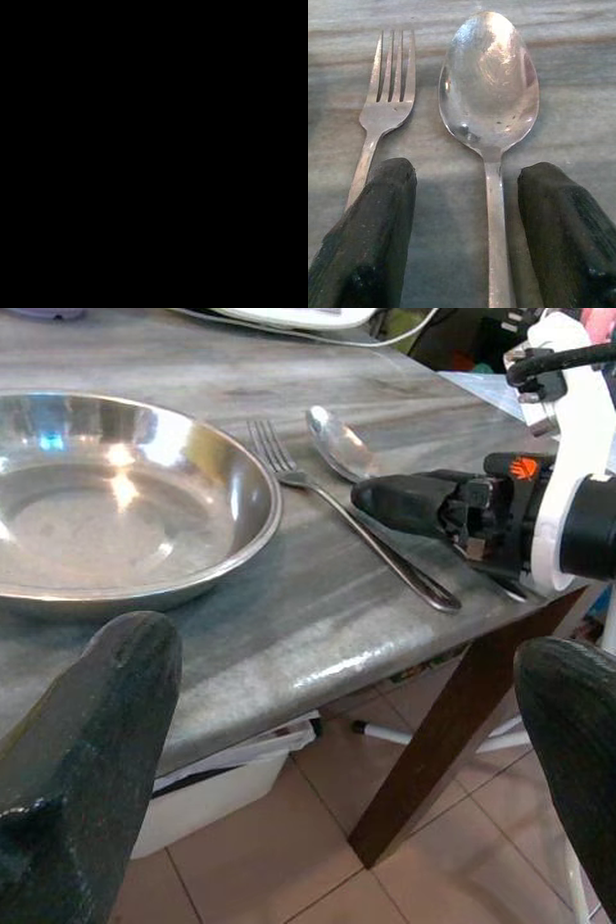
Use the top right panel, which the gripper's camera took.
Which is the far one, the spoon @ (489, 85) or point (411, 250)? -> The spoon @ (489, 85)
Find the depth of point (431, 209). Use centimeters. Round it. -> About 10 cm
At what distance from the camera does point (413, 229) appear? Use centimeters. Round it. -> About 10 cm
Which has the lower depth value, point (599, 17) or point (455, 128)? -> Point (455, 128)
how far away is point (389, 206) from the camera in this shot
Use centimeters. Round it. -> About 8 cm
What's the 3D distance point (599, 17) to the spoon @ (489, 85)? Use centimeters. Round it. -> About 9 cm
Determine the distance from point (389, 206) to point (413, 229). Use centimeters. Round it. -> About 2 cm
